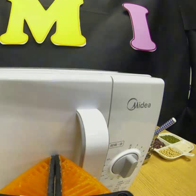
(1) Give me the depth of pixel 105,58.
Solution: About 61.6 cm
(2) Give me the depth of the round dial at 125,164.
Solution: About 15.7 cm
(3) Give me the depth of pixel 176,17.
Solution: About 77.7 cm
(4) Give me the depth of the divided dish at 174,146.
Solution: About 41.5 cm
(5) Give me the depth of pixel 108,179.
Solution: About 16.3 cm
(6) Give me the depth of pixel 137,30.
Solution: About 65.4 cm
